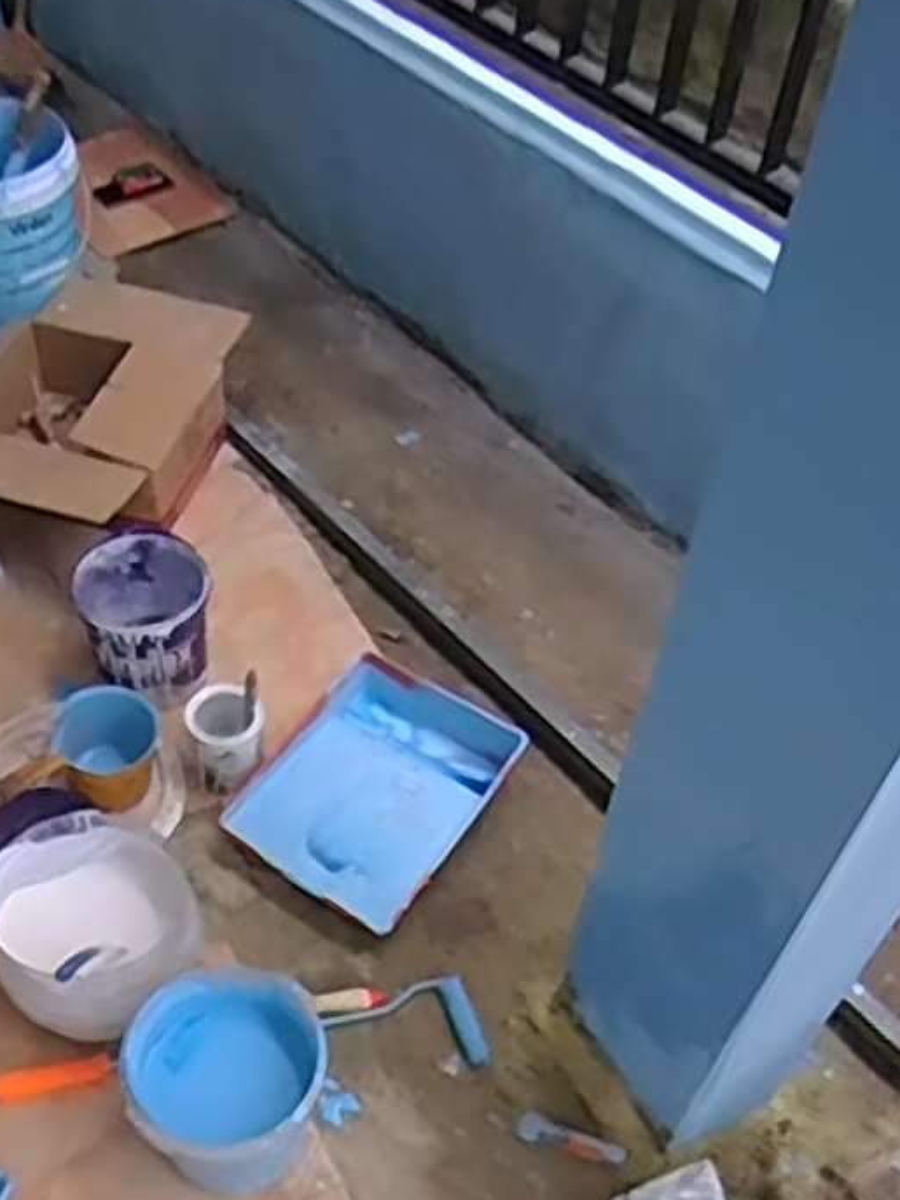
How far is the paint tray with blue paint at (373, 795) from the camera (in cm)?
177.2
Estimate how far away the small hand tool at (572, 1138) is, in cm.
149.3
